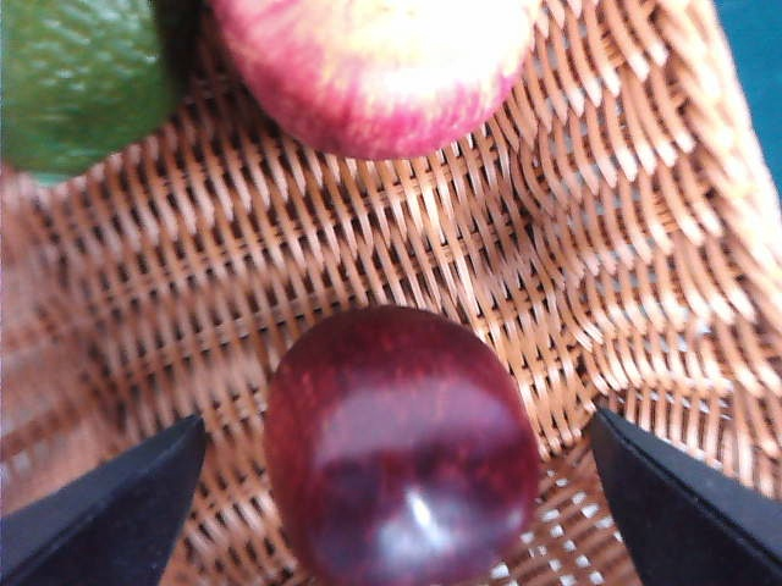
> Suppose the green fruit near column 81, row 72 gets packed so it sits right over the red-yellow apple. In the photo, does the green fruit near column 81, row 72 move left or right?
Right
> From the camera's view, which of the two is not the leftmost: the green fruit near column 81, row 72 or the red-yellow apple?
The red-yellow apple
